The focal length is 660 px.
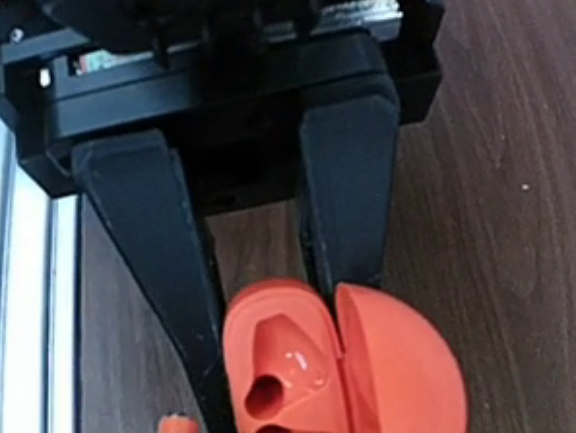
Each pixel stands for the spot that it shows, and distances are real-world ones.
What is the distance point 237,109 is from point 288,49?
0.054 ft

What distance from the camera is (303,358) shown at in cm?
11.7

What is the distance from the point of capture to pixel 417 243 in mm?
399

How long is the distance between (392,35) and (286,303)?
0.216ft

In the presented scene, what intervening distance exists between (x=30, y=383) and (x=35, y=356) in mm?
16

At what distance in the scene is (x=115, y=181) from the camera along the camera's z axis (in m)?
0.122

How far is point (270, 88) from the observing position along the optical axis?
125 mm

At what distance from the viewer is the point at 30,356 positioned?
1.115 ft

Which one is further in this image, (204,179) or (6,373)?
(6,373)

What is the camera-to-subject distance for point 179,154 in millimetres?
136

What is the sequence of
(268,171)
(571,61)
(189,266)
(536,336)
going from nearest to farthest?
(189,266)
(268,171)
(536,336)
(571,61)

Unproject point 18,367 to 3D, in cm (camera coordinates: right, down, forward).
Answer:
(-14.6, 8.6, 33.6)

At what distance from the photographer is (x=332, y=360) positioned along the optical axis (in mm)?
116

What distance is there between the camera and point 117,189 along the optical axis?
12.2 cm

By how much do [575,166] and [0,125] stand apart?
391 millimetres

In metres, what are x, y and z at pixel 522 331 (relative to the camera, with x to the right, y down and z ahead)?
(0.145, 0.071, 0.386)

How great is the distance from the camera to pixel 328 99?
12.7 cm

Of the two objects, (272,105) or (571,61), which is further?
(571,61)

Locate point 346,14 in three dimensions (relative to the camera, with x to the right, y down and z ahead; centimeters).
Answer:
(1.3, -4.2, 13.5)

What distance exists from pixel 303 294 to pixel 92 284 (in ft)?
0.895

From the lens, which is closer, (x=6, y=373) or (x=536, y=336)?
(x=6, y=373)

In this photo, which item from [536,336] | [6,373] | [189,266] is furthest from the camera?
[536,336]

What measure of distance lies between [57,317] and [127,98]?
0.259m
